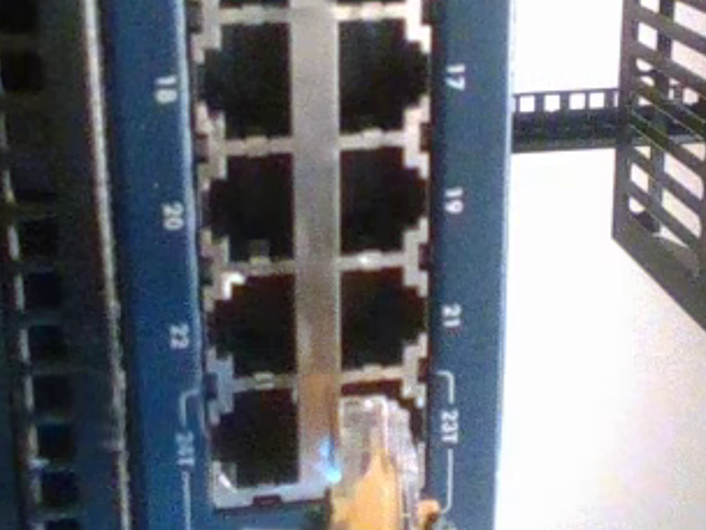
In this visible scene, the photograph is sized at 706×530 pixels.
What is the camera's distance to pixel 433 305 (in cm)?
16.4

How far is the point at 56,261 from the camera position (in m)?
0.143

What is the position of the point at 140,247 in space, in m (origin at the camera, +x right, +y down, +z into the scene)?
(-0.023, -0.002, 0.154)

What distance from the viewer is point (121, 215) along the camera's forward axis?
15.2 cm

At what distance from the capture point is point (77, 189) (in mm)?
141

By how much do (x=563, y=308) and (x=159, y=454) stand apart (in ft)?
10.328

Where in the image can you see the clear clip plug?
(368, 445)

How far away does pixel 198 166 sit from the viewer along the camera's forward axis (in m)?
0.154

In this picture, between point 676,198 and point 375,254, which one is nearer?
point 375,254

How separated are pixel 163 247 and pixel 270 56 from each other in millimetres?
24

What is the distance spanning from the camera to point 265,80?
152 mm

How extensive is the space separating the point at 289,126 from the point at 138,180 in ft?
0.057

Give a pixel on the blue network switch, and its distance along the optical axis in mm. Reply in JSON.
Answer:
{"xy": [477, 54], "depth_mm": 154}

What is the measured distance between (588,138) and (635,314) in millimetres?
2486

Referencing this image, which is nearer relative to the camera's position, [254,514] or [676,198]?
[254,514]

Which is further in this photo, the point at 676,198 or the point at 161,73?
the point at 676,198

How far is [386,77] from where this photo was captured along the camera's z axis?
0.154 m

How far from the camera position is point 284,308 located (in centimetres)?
16.1

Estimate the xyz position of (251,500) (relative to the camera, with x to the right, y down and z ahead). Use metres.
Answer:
(-0.012, 0.028, 0.168)
